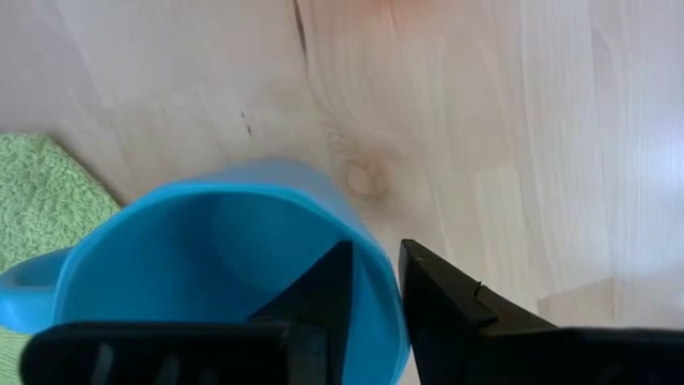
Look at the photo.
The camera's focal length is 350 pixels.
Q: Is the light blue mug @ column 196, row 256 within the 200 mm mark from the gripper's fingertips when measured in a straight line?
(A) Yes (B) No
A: A
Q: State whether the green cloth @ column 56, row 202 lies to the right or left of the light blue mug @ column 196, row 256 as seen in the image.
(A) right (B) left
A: B
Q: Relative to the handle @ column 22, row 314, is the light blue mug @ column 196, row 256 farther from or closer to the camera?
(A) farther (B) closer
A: A
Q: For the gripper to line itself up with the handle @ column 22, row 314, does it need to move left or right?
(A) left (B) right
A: A
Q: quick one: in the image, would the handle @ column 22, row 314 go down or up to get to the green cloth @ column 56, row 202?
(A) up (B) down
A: A
